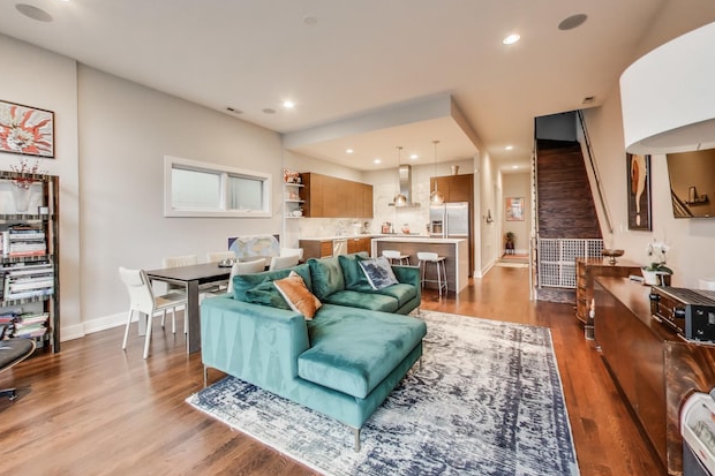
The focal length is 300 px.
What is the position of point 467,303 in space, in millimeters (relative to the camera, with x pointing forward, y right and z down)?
(4771, 1718, 1028)

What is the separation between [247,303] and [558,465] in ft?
6.86

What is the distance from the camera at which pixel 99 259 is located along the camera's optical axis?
3.71m

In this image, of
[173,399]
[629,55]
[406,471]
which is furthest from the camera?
[629,55]

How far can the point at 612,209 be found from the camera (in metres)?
4.39

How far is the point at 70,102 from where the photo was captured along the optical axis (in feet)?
11.2

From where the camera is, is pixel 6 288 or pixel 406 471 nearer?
pixel 406 471

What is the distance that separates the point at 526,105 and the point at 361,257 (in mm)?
3712

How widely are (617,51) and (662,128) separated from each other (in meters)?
3.84

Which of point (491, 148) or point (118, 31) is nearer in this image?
point (118, 31)

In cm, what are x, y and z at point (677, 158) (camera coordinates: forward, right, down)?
(219, 228, -57)

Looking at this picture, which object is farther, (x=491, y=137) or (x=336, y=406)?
(x=491, y=137)

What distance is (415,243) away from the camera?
5.85 metres

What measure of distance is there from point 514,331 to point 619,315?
56.7 inches

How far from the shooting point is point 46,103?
3.25 metres

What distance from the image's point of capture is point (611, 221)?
4.50 m

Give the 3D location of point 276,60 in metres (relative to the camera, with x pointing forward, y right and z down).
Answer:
(3.49, -0.94, -2.05)

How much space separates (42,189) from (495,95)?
5.72 m

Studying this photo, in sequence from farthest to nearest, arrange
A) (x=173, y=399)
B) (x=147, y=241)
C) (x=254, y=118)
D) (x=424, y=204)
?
(x=424, y=204) → (x=254, y=118) → (x=147, y=241) → (x=173, y=399)

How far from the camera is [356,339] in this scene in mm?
2068

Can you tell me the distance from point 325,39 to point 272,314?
277 centimetres

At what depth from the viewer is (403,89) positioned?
426 cm

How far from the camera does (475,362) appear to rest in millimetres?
2761
